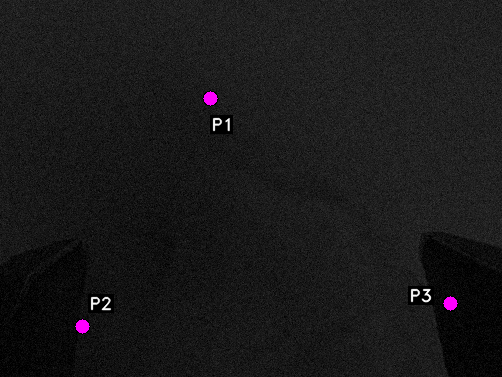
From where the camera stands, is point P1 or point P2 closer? Point P2
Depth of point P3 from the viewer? 3.7 in
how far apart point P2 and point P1 2.7 in
